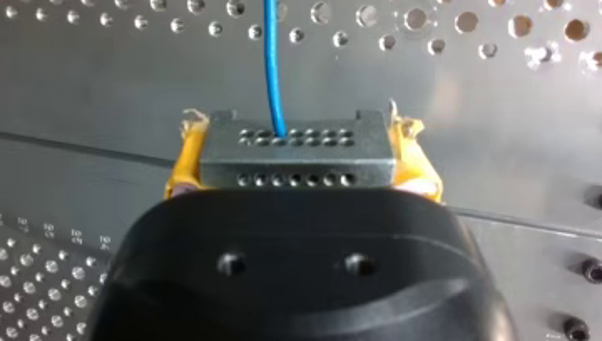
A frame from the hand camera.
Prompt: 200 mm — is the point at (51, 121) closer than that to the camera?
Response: no

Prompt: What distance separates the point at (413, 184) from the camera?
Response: 123 mm

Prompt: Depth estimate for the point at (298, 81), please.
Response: 231 mm

